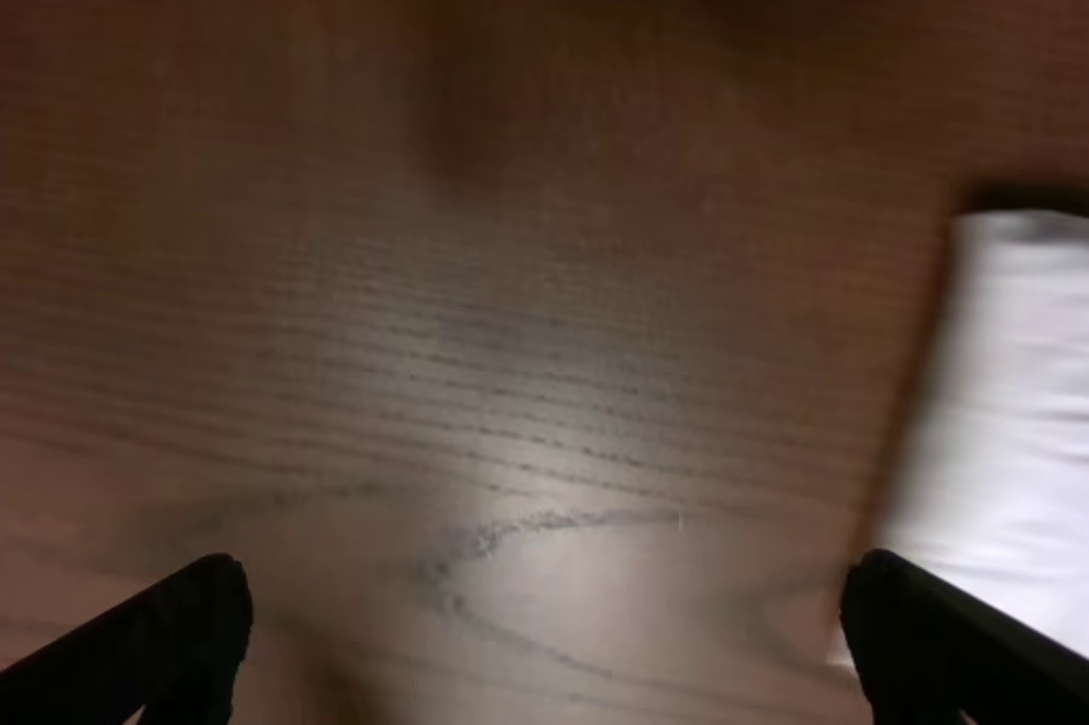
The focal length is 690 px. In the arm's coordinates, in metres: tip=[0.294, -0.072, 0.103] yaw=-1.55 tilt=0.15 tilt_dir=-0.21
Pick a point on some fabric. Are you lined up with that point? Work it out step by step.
Fabric: pixel (1056, 511)
Going straight down, the gripper lands at: (534, 343)
Gap right in the image ≈ 0.172 m
Gap up in the image ≈ -0.056 m
Image right, in the arm's axes = (cos(yaw), sin(yaw)) = (cos(-1.55), sin(-1.55)) = (0.021, -1.000)
Image up, in the arm's axes = (-sin(yaw), cos(yaw)) = (1.000, 0.021)
Move = gap right × image right + gap up × image up = 0.172 × (0.021, -1.000) + (-0.056) × (1.000, 0.021) = (-0.052, -0.173) m
New position = tip + move = (0.294, -0.072) + (-0.052, -0.173) = (0.242, -0.245) m
Length of the move = √((-0.052)² + (-0.173)²) = 0.181 m
Lined up (within 0.02 m)? 0.181 ≥ 0.02, so no
